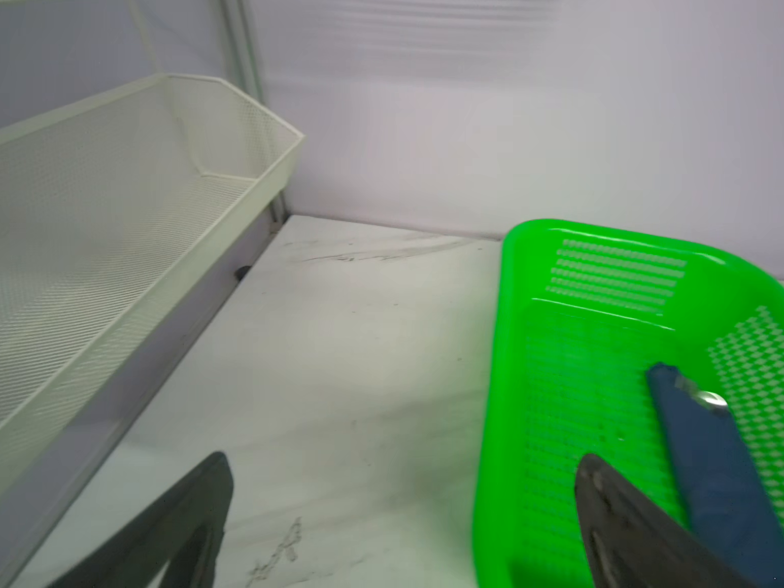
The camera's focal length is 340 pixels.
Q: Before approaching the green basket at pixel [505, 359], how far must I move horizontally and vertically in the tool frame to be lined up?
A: 3.1 inches right and 3.2 inches down
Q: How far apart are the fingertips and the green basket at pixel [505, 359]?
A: ~7.2 inches
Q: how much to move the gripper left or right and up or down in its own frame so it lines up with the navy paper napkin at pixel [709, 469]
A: 10.1 inches right and 6.9 inches down
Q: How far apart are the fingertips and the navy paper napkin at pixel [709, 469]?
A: ~13.2 inches
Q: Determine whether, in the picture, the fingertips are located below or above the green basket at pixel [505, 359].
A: below
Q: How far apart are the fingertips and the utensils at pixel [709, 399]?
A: ~15.2 inches
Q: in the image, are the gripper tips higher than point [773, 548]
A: yes
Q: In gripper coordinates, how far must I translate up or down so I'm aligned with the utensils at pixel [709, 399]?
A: 6.3 inches down
